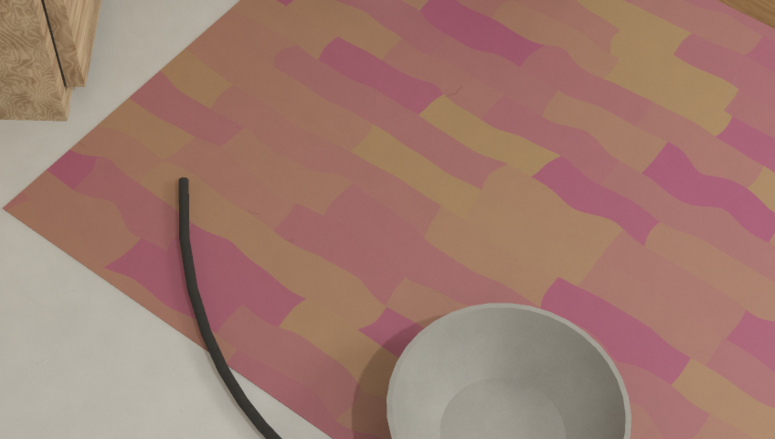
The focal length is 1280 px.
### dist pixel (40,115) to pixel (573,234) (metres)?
approx. 0.349m

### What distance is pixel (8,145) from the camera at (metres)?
approx. 0.816m

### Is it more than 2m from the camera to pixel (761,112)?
no

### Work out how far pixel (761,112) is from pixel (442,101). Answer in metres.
approx. 0.212m

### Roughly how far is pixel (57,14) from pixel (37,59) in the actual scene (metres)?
approx. 0.031m

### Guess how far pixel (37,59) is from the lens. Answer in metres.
approx. 0.781m

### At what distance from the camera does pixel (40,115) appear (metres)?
approx. 0.825m

